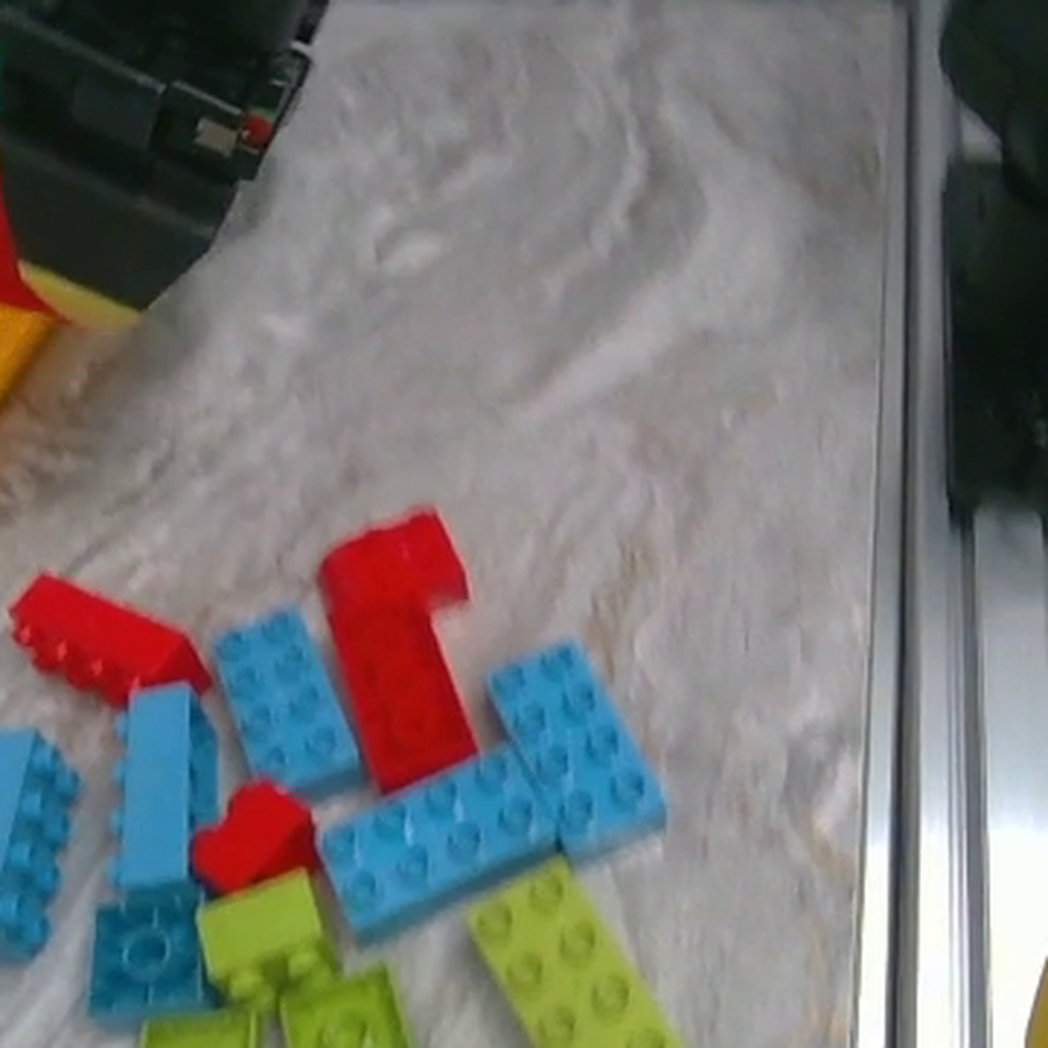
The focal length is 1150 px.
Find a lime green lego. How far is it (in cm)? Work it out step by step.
Location: (598, 1034)
Opposite edges: (524, 1027), (630, 966)
Span in the image = sqrt((630 - 524)^2 + (1027 - 966)^2) = 122 px
Real span: about 3.1 cm
Depth = focal length * real span / span in the image = 1150 * 3.1 / 122 = 29.2 cm
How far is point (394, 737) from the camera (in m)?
0.346
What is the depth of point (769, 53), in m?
0.578
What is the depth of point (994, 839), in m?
0.325
